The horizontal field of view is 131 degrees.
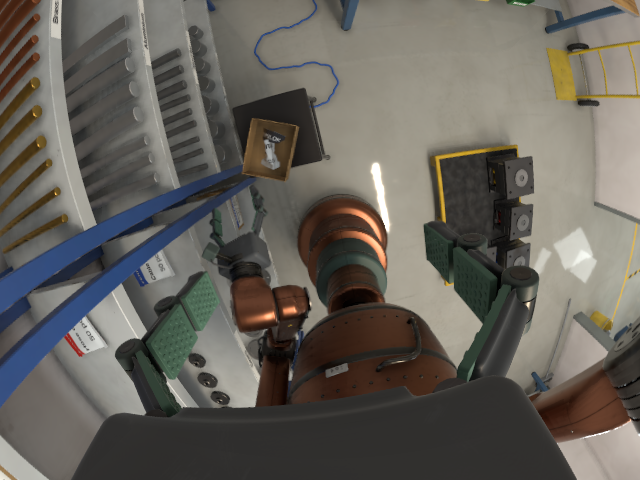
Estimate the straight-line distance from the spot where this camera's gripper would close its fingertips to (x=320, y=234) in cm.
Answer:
112.5

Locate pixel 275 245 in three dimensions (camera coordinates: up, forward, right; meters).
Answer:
(-0.035, 1.743, -0.281)

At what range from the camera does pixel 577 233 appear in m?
1.713

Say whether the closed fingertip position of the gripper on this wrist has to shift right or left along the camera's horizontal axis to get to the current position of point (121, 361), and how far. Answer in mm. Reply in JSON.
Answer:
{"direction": "left", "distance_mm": 84}

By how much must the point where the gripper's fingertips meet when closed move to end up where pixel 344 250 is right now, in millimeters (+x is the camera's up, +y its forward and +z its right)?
(-26, 933, 100)

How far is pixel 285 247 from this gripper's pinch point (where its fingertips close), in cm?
159.3

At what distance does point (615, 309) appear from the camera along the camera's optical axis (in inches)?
81.57

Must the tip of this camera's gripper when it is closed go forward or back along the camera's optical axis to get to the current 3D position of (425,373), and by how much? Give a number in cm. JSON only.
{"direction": "forward", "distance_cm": 26.4}

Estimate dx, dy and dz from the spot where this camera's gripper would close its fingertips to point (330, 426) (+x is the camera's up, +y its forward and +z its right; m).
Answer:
(-0.015, -0.131, 0.005)

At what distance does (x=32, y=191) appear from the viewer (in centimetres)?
33.0

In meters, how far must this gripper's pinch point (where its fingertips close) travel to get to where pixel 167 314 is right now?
0.090

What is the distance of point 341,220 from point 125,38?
1174mm

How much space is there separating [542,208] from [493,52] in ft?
3.906

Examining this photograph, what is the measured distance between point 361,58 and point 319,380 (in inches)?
62.23

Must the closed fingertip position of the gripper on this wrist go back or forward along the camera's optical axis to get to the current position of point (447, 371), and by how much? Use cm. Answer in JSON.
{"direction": "forward", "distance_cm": 28.6}

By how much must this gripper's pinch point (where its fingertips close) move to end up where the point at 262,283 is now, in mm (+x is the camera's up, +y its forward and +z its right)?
(-62, 317, -100)

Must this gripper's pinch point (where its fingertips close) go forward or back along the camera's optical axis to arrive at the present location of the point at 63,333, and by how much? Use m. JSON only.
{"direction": "forward", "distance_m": 0.098}

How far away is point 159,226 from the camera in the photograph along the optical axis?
0.734 meters

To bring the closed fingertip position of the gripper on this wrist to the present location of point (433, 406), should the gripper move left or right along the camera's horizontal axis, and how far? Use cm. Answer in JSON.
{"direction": "right", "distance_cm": 2.1}

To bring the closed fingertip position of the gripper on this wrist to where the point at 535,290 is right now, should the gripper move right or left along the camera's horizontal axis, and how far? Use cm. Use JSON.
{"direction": "right", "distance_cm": 8.2}
